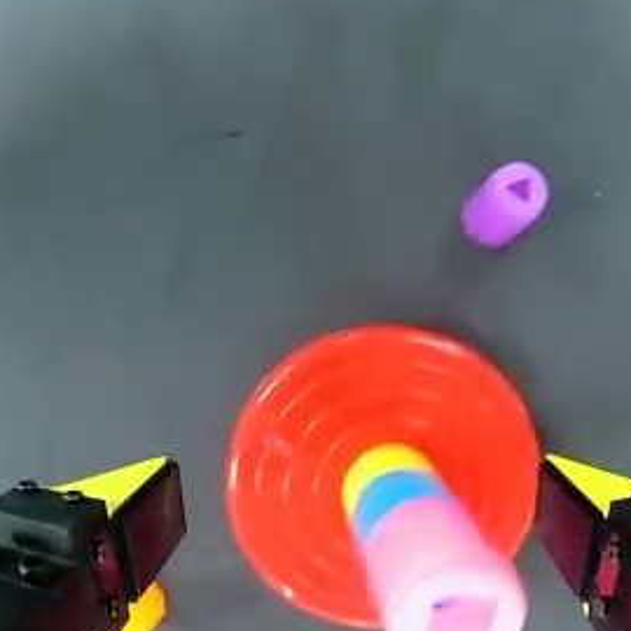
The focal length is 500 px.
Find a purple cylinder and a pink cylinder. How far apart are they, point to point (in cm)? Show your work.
Purple cylinder: pixel (510, 197), depth ≈ 24.2 cm
Pink cylinder: pixel (447, 594), depth ≈ 10.5 cm
Difference in the image plane ≈ 13.3 cm
Depth difference = 24.2 - 10.5 = 13.7 cm
Distance = √(difference in the image plane² + depth difference²) = √(13.3² + 13.7²) = 19.1 cm
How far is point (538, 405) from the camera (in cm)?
27.4
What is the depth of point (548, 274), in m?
0.285
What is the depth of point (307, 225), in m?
0.279
